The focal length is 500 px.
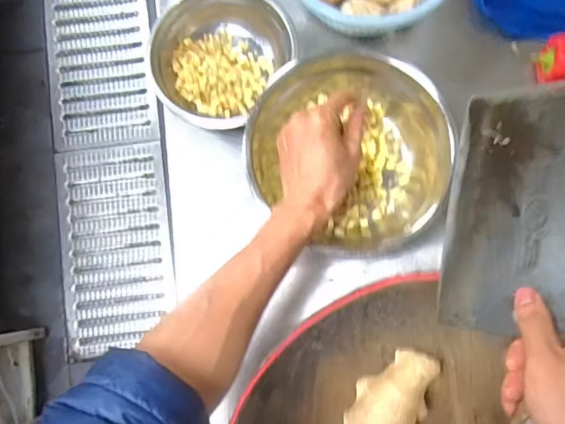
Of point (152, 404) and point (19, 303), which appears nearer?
point (152, 404)

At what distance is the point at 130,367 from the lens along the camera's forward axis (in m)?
0.287

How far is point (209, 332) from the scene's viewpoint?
1.079 ft

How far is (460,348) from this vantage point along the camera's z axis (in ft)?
1.478

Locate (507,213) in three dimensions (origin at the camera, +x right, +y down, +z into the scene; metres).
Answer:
(0.171, 0.001, 0.372)

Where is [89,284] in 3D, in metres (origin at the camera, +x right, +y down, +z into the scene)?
(-0.523, 0.197, 1.356)

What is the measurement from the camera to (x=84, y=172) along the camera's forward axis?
141.5 cm

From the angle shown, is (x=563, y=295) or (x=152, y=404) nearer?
(x=152, y=404)

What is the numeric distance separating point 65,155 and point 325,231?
43.14 inches

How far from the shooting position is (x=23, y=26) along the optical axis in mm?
1494

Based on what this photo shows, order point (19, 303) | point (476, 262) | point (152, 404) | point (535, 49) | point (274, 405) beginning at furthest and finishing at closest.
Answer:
point (19, 303) → point (535, 49) → point (274, 405) → point (476, 262) → point (152, 404)

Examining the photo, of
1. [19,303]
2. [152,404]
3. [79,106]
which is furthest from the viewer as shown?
[79,106]

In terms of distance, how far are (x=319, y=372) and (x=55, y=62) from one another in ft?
4.335

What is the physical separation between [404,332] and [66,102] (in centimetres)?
129.3

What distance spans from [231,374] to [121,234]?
1134 mm

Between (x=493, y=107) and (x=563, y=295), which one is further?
(x=493, y=107)

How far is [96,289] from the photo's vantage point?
1.359 metres

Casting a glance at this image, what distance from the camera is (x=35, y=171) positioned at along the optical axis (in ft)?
4.450

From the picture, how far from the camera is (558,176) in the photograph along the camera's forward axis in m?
0.354

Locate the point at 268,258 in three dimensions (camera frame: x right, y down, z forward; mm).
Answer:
(-11, 35, 378)

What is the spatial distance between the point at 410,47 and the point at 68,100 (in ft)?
3.721

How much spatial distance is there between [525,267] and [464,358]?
0.136 m

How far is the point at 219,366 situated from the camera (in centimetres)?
32.5
